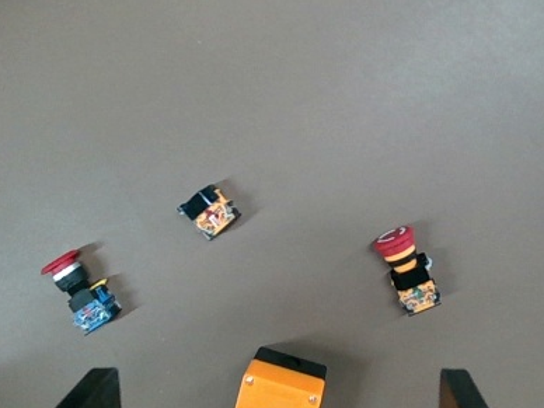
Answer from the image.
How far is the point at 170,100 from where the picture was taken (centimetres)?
52.5 centimetres
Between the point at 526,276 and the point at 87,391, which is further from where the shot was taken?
the point at 526,276
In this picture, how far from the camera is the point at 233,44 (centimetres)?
50.6 centimetres
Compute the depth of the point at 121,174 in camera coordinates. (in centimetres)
54.4 centimetres
